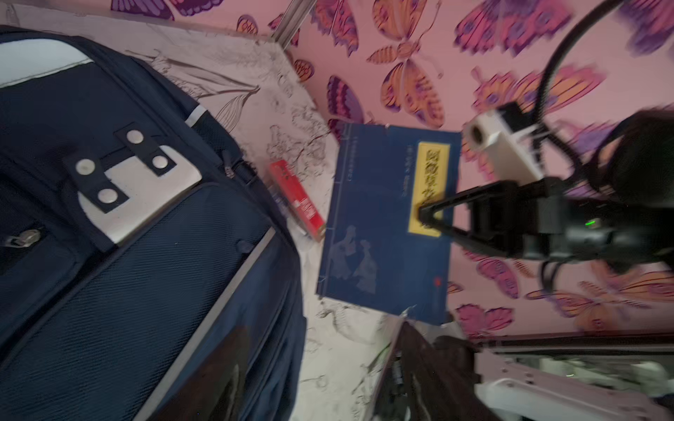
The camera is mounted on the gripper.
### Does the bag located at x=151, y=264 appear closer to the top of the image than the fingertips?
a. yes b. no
a

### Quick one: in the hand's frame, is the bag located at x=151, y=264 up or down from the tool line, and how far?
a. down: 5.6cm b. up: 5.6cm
a

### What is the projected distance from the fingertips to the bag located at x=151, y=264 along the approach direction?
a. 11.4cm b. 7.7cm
a

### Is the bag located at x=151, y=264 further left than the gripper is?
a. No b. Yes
b

